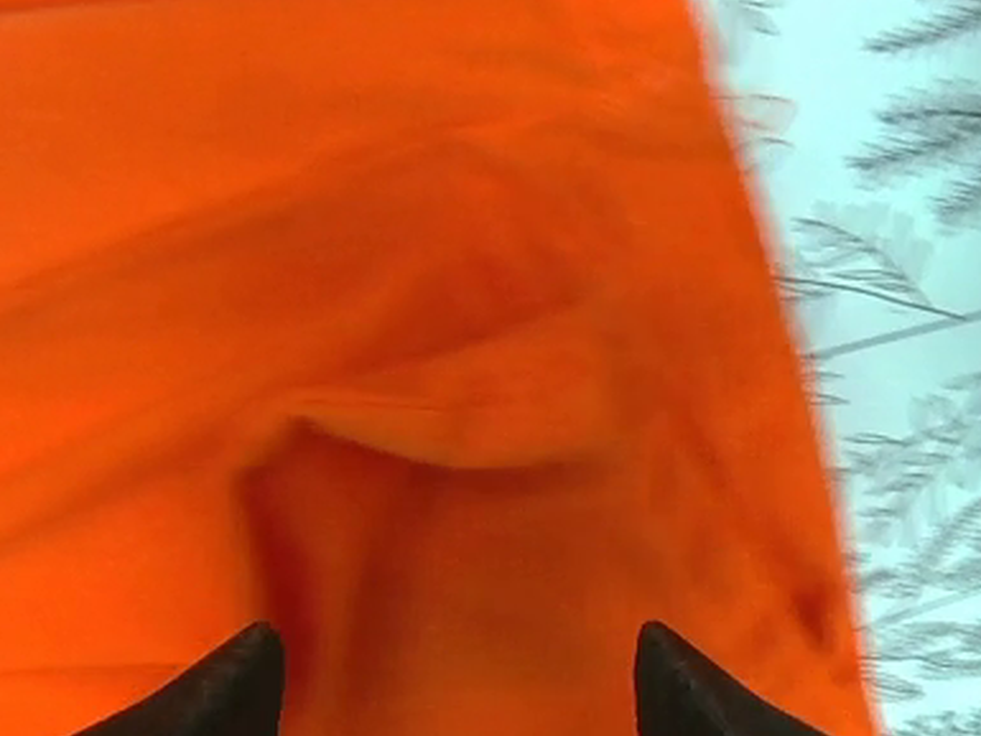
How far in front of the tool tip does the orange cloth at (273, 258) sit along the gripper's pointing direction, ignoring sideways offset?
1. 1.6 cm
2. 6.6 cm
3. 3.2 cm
2. 6.6 cm
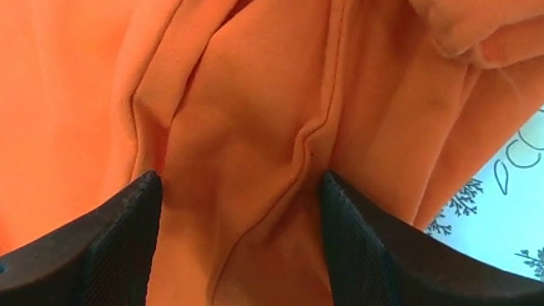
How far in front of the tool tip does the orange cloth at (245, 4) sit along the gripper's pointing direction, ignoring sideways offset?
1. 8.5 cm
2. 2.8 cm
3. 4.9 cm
2. 2.8 cm
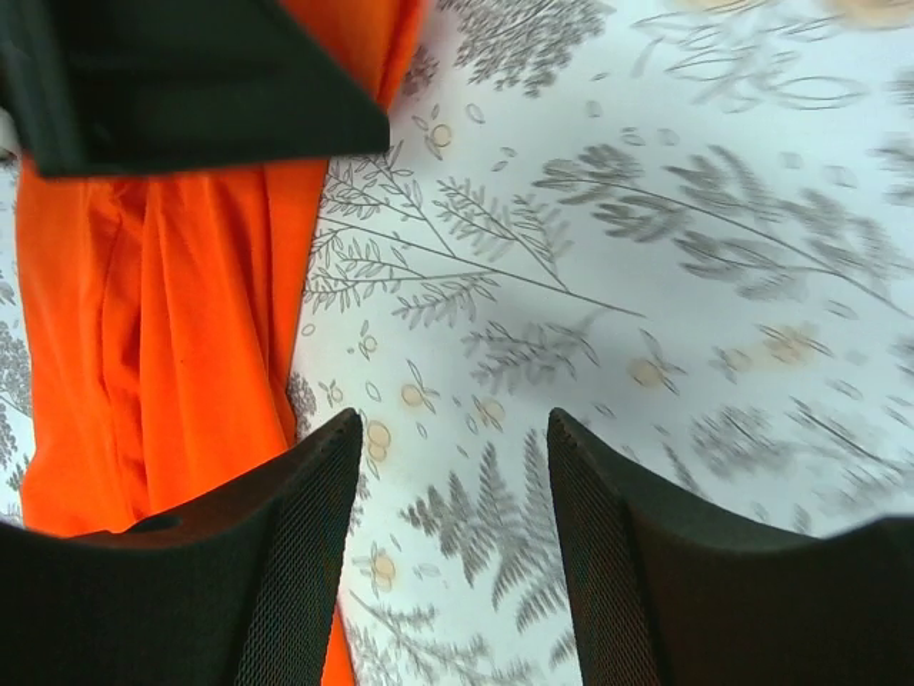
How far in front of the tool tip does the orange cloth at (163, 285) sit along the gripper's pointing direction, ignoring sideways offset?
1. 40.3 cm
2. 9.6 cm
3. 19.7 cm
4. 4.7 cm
2. 9.6 cm
